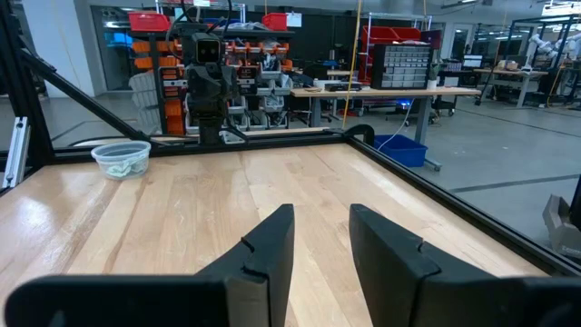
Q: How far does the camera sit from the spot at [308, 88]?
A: 260.2 centimeters
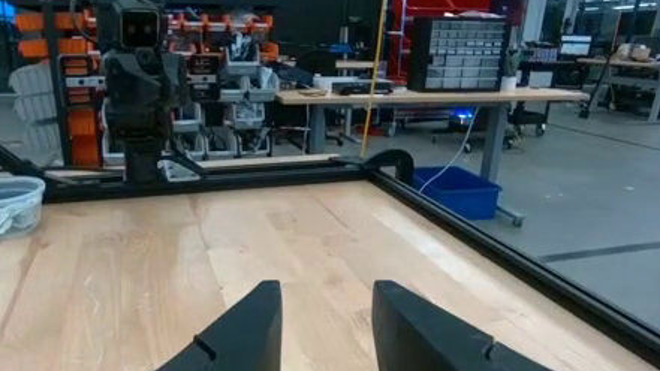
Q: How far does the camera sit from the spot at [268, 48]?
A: 229.9 centimeters
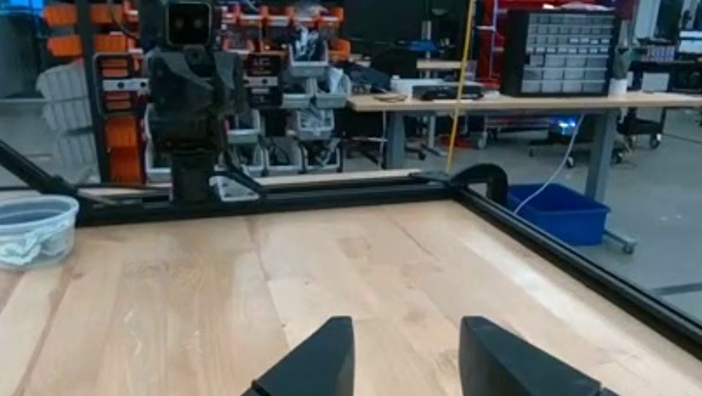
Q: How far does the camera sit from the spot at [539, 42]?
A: 261.0 centimeters
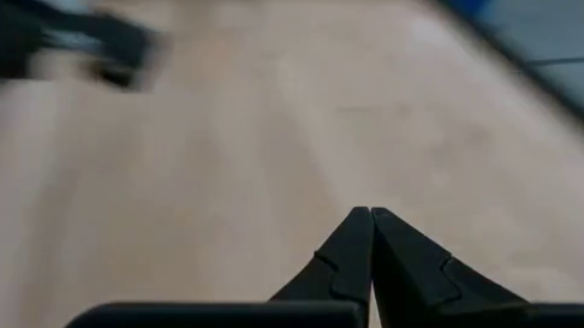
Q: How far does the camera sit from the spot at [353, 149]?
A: 34.1 centimeters
